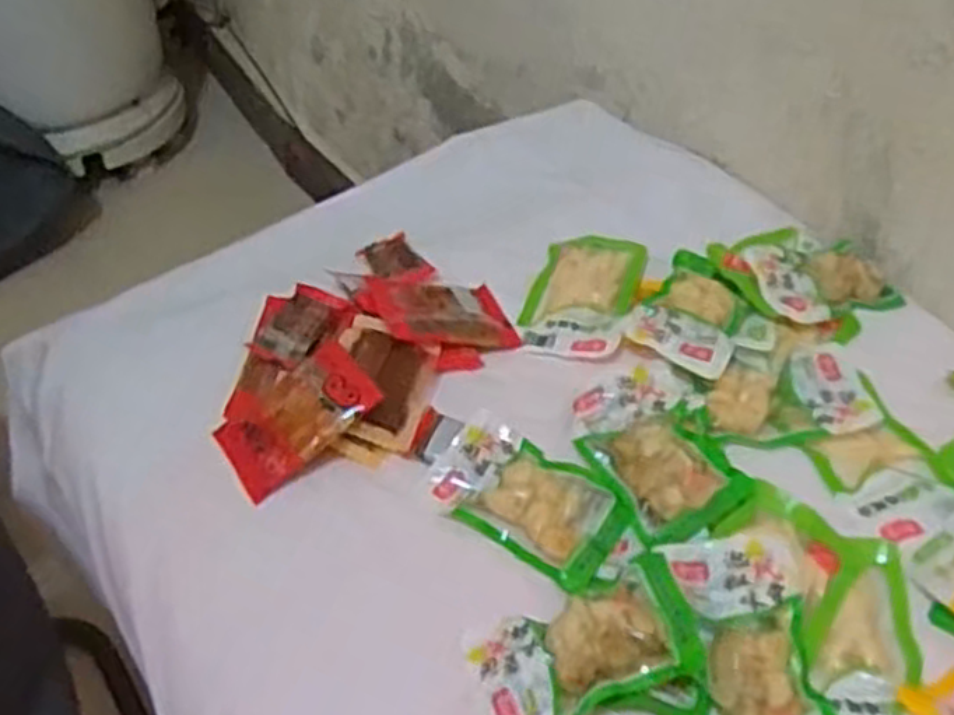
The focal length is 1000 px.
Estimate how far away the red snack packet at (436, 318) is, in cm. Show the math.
Edge pixels: (353, 296), (517, 331)
True size ≈ 12.6 cm
Size in the image = √((517 − 353)² + (331 − 296)²) = 168 px
Distance = focal length × true size / size in the image = 1000 × 12.6 / 168 = 75.0 cm
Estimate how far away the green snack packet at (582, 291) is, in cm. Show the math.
Edge pixels: (601, 236), (560, 357)
True size ≈ 10.0 cm
Size in the image = √((601 − 560)² + (357 − 236)²) = 128 px
Distance = focal length × true size / size in the image = 1000 × 10.0 / 128 = 78.1 cm
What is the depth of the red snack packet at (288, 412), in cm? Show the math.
Edge pixels: (229, 465), (362, 370)
True size ≈ 11.0 cm
Size in the image = √((362 − 229)² + (465 − 370)²) = 163 px
Distance = focal length × true size / size in the image = 1000 × 11.0 / 163 = 67.5 cm
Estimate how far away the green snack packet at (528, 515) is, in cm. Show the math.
Edge pixels: (431, 436), (615, 554)
True size ≈ 13.8 cm
Size in the image = √((615 − 431)² + (554 − 436)²) = 219 px
Distance = focal length × true size / size in the image = 1000 × 13.8 / 219 = 63.0 cm
